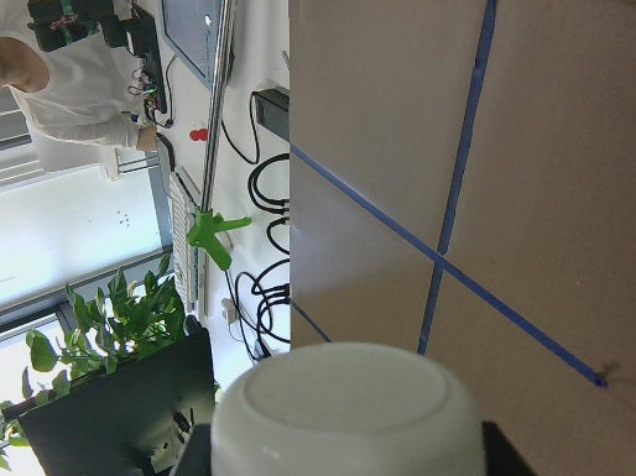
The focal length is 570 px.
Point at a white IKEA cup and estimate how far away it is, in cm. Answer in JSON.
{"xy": [343, 440], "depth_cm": 11.2}
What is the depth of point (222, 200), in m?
1.097
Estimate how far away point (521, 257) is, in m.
0.417
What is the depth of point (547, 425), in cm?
45.4
